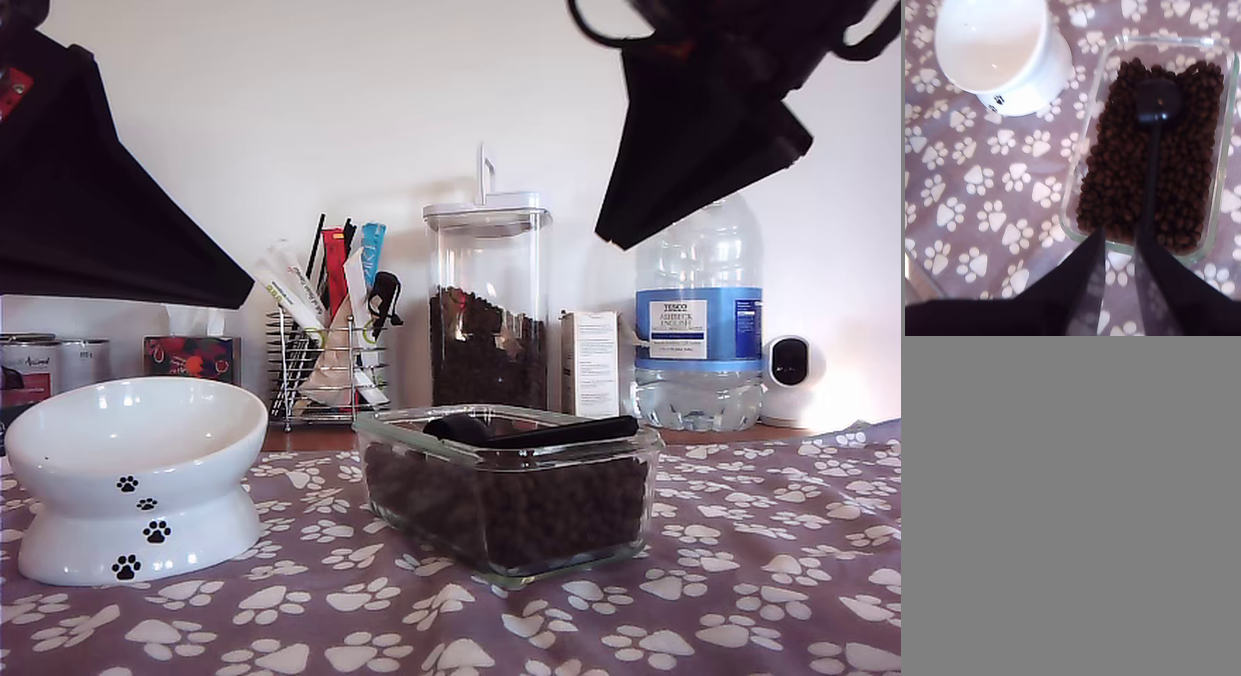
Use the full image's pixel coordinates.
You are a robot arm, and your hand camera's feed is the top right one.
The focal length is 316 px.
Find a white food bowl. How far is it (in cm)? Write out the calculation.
Position in the image: (992, 42)
Endpoints: (937, 58), (1071, 58)
Size in the image = 1071 - 937 = 134 px
Physical size ≈ 13.6 cm
Depth = focal length × physical size / size in the image = 316 × 13.6 / 134 = 32.1 cm
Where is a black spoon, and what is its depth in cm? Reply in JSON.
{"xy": [1158, 102], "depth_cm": 25.7}
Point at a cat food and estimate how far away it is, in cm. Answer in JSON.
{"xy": [1117, 161], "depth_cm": 27.0}
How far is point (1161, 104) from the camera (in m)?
0.257
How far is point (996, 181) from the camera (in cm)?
33.5
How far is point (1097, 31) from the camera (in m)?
0.369
